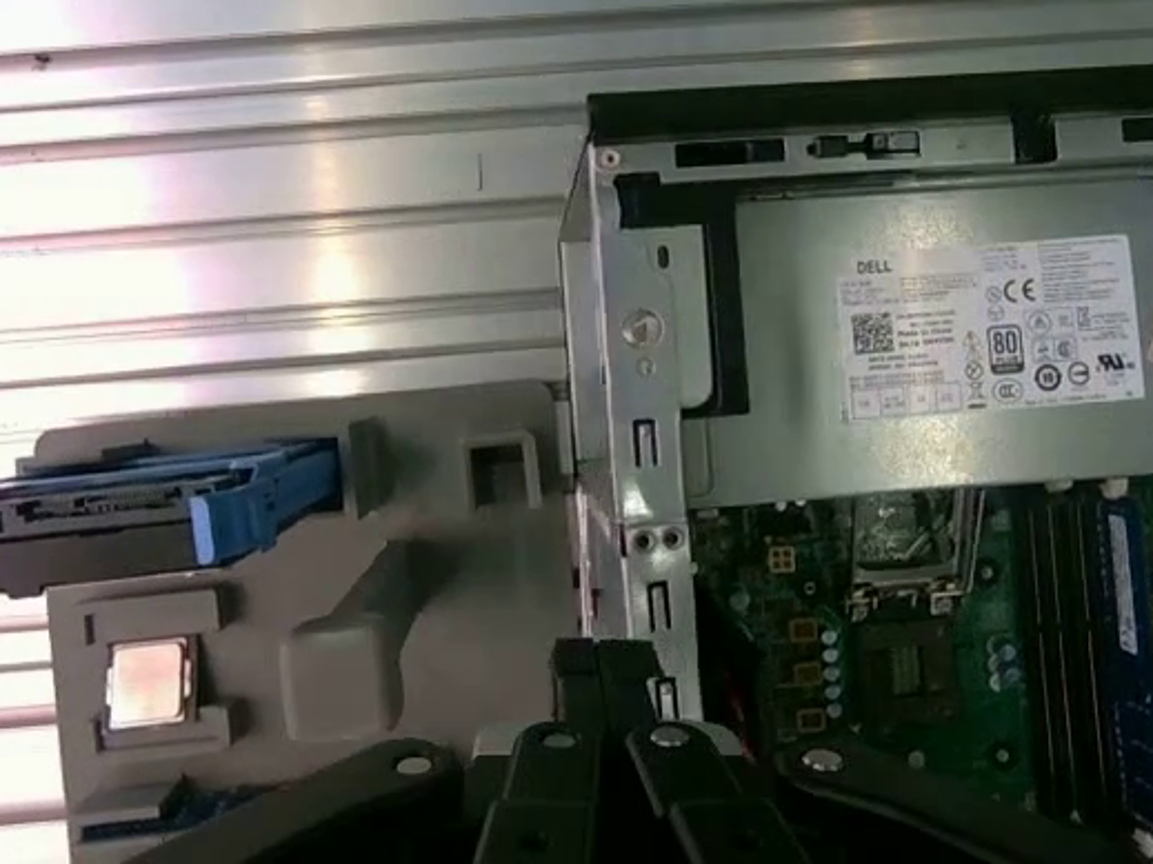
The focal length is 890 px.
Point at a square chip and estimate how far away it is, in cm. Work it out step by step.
Position in the image: (149, 682)
Edge pixels: (107, 684), (192, 684)
Span in the image = 192 - 107 = 85 px
Physical span ≈ 3.4 cm
Depth = focal length * physical span / span in the image = 890 * 3.4 / 85 = 35.6 cm
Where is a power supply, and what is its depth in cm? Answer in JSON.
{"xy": [947, 352], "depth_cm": 22.3}
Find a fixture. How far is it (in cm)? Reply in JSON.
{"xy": [438, 598], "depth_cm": 36.8}
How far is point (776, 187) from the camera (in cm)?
21.9
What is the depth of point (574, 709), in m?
0.129
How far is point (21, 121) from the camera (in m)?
0.382
